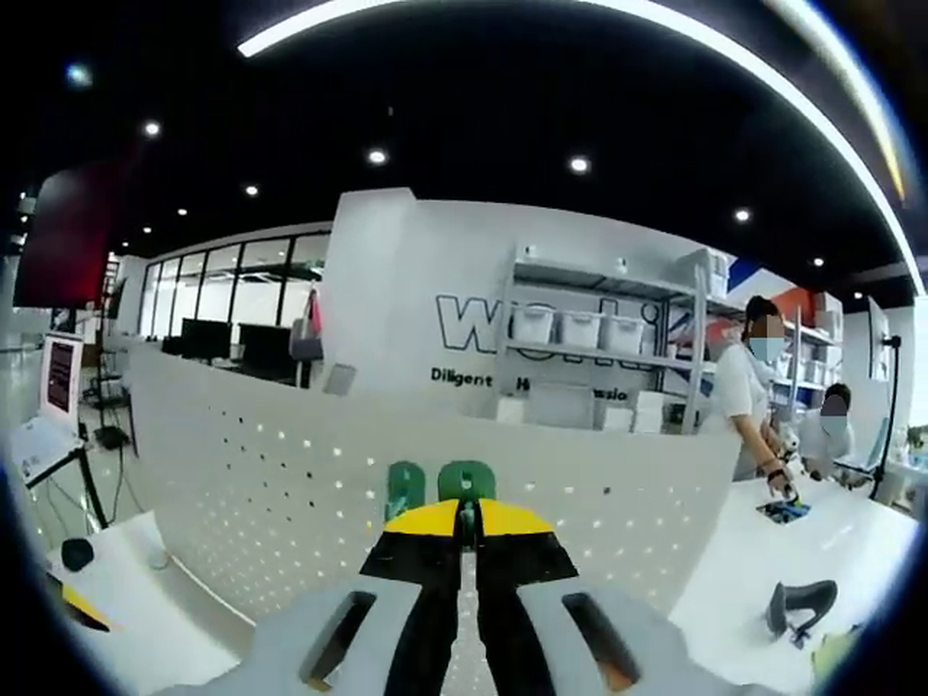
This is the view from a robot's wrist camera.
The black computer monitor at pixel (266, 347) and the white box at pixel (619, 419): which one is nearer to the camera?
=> white box
